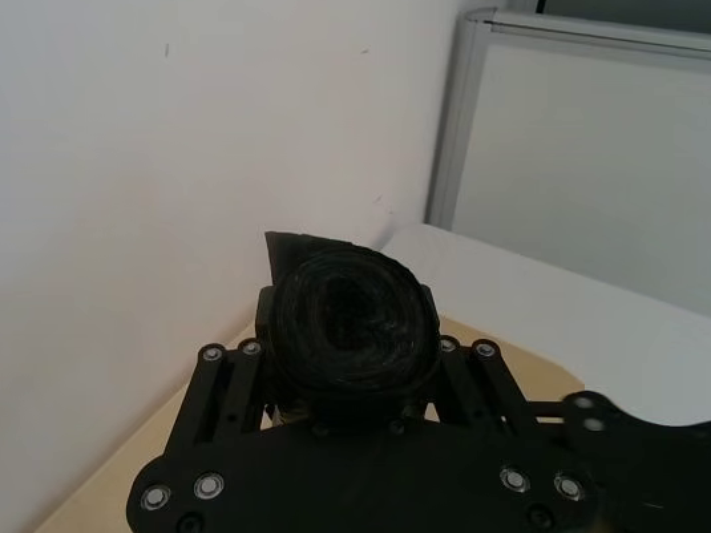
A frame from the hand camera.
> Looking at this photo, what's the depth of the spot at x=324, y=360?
13.1 centimeters.
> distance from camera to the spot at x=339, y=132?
44.7 centimeters.
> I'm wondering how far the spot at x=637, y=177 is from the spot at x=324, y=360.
67.3 centimeters.
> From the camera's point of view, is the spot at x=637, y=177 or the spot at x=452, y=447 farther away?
The spot at x=637, y=177.
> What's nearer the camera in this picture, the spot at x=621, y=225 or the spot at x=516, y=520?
The spot at x=516, y=520.
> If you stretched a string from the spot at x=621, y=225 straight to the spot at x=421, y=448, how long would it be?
69.8 centimeters.
